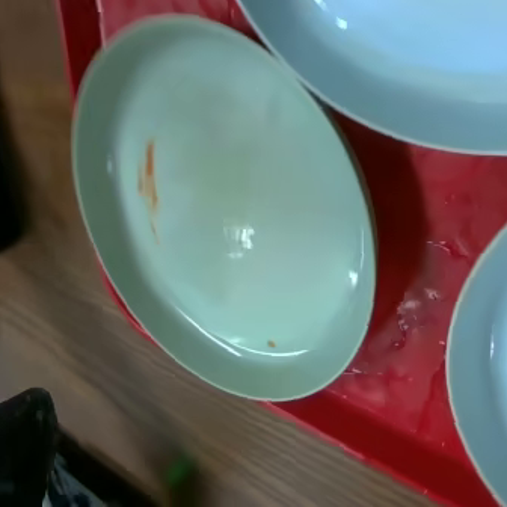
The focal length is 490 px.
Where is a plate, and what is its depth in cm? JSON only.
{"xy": [224, 202], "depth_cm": 24.2}
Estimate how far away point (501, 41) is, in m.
0.147
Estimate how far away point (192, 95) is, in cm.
22.8
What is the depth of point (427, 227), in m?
0.186
